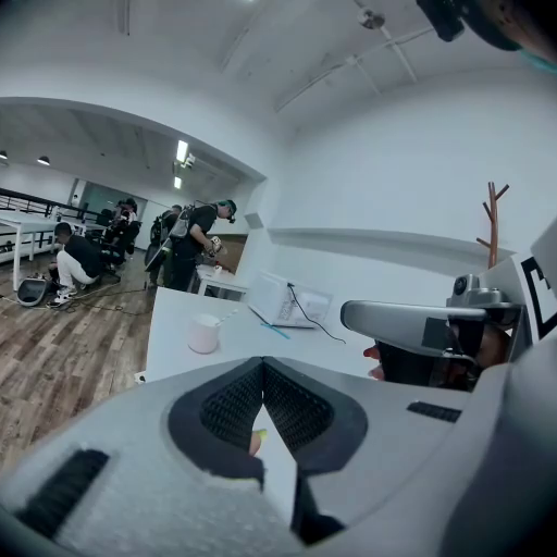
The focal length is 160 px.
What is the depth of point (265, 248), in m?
2.01
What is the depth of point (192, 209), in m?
1.51
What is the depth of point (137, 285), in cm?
250.8
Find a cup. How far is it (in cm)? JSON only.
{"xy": [202, 333], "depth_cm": 41.5}
